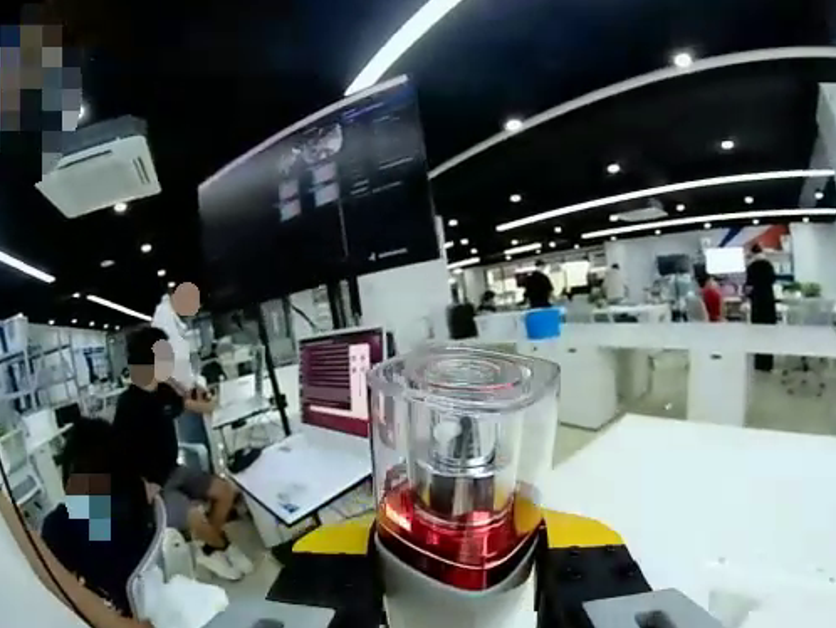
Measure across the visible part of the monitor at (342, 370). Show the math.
Physical span ≈ 21.6 cm
Edge pixels: (342, 331), (342, 432)
Apparent span = 432 − 331 = 101 px
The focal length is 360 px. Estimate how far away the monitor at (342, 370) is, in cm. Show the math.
Distance from the camera = focal length × physical span ÷ apparent span = 360 × 21.6 ÷ 101 = 77.0 cm
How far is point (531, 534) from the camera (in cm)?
8.5
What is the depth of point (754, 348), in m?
1.705
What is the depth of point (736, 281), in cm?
363.5
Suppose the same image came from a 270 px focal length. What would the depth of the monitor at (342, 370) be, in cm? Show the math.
Distance from the camera = focal length × physical span ÷ apparent span = 270 × 21.6 ÷ 101 = 57.7 cm
